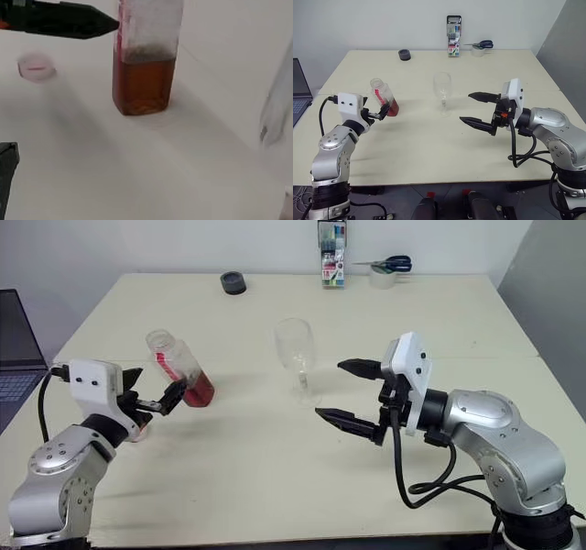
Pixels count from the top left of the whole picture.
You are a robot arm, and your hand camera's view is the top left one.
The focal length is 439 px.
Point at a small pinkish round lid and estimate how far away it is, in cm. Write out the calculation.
Pixel: (35, 66)
Opposite edges: (18, 67), (55, 67)
Apparent size = 55 - 18 = 37 px
Actual size ~ 4.0 cm
Distance = focal length * actual size / apparent size = 439 * 4.0 / 37 = 47.5 cm
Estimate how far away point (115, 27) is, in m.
0.397
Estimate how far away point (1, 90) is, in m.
0.455
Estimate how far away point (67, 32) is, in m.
0.382
